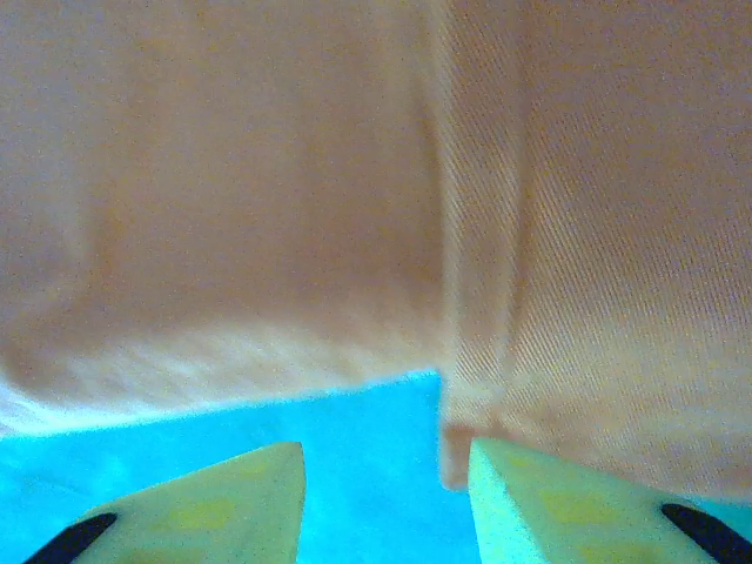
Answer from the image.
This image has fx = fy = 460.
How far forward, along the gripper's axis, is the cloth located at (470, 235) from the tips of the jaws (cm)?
7.1 centimetres from the fingertips.
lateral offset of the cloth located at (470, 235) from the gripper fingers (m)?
Around 0.027 metres to the right.
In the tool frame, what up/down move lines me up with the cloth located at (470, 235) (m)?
Move 0.024 metres up.
